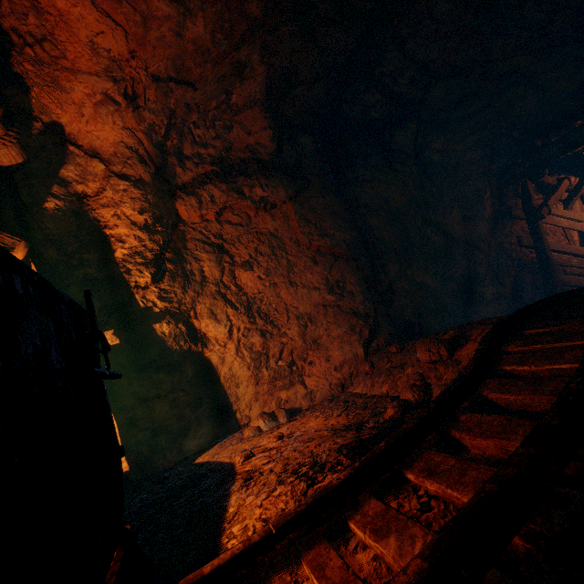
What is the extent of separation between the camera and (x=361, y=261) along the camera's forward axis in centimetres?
484

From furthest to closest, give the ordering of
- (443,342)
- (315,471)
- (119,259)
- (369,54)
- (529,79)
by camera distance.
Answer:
(529,79) > (369,54) > (119,259) > (443,342) > (315,471)

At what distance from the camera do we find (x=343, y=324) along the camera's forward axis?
4.34 metres

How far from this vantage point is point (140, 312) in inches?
144

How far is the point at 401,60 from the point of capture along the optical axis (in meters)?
4.75

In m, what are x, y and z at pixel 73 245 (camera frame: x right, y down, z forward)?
(-2.57, -0.54, 3.43)

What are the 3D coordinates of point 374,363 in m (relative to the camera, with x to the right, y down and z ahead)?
(1.08, 0.93, 3.80)

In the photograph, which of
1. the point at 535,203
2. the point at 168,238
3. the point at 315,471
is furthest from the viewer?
the point at 535,203

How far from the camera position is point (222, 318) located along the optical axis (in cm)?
418

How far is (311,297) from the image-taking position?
14.8ft

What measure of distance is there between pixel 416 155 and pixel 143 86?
17.2ft

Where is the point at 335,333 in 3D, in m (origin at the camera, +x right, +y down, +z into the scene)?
(0.64, 0.61, 4.32)

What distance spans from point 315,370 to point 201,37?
4.34 meters

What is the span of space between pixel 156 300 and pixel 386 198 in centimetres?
447

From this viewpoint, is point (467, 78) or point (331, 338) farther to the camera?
point (467, 78)

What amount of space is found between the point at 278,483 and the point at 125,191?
3.67 metres

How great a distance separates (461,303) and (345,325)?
3251 millimetres

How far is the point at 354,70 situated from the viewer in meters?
5.07

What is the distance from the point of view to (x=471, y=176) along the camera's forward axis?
647 centimetres

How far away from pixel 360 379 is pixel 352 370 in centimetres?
24

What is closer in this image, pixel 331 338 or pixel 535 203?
pixel 331 338

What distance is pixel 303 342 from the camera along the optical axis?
4344mm

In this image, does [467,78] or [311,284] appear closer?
[311,284]
